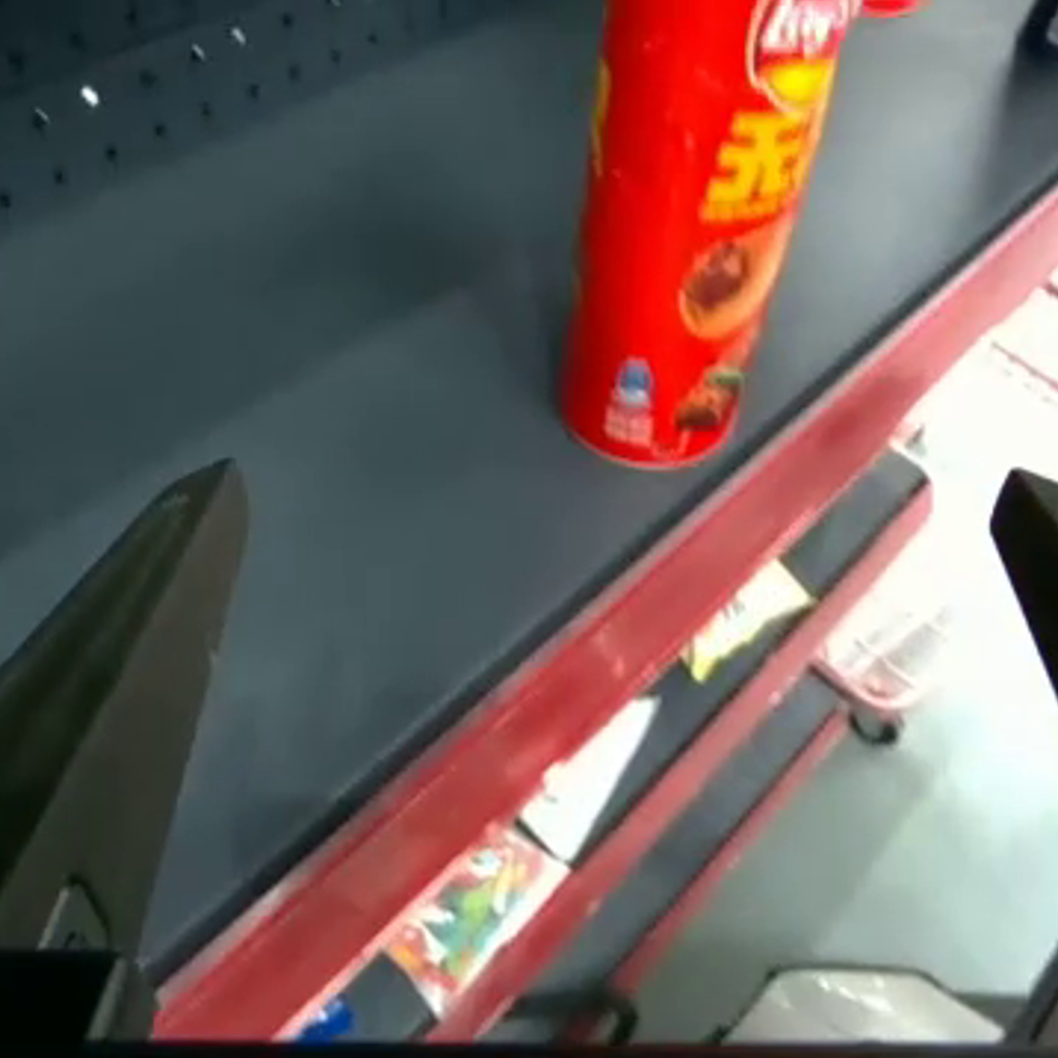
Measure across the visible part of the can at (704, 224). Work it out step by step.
Actual size ≈ 6.1 cm
Endpoints: (587, 208), (789, 236)
Size in pixels = √((789 − 587)² + (236 − 208)²) = 204 px
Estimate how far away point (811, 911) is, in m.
1.220
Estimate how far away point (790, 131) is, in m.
0.258
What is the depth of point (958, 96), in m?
0.519
